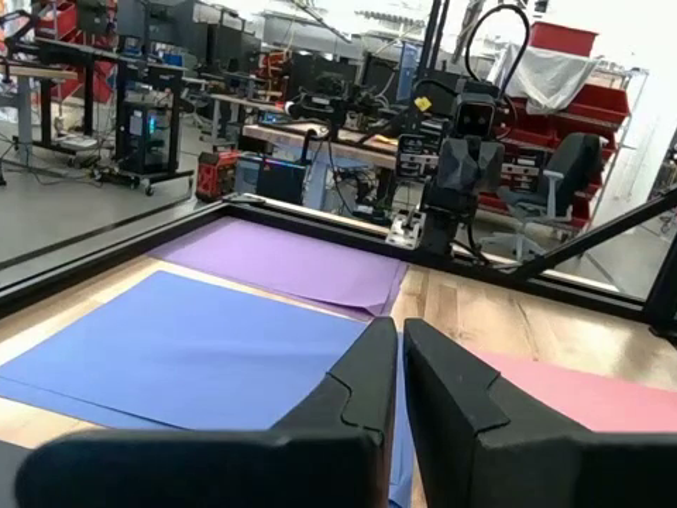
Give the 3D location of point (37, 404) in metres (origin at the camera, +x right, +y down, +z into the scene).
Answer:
(-0.213, 0.106, 0.329)

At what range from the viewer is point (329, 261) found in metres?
0.700

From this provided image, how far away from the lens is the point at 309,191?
9.077ft

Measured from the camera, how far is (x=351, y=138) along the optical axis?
8.361 feet

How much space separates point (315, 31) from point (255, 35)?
0.534 m

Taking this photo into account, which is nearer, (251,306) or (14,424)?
(14,424)

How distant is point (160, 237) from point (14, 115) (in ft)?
14.948

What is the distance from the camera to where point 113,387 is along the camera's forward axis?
35.6 centimetres

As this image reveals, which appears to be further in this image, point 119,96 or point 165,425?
point 119,96

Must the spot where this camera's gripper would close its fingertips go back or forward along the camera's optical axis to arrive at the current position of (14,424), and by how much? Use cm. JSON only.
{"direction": "forward", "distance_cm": 20.0}

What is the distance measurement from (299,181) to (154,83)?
1.703 meters

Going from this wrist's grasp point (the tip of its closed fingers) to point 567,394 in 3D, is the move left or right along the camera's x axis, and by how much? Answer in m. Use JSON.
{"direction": "right", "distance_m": 0.224}

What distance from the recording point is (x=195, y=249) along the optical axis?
2.127 ft

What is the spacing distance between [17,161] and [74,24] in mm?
1244

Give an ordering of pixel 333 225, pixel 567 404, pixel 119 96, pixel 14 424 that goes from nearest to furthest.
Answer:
1. pixel 14 424
2. pixel 567 404
3. pixel 333 225
4. pixel 119 96

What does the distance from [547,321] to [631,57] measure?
4.452m

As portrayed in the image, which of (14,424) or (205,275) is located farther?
(205,275)

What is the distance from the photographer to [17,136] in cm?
398.3

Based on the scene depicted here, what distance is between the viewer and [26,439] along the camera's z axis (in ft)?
0.981

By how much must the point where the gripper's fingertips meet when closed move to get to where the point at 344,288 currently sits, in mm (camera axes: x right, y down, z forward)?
(-6, 26, 508)

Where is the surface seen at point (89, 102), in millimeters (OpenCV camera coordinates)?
(-2237, -1365, 4190)

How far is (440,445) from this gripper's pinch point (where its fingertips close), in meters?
0.036

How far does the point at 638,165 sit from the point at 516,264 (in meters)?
4.266

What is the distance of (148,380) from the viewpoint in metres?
0.372

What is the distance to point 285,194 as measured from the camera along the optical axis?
3.135 meters

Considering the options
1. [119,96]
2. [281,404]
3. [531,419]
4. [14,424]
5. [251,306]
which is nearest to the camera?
[531,419]

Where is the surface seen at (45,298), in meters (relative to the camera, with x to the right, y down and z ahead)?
(-0.287, 0.044, 0.457)
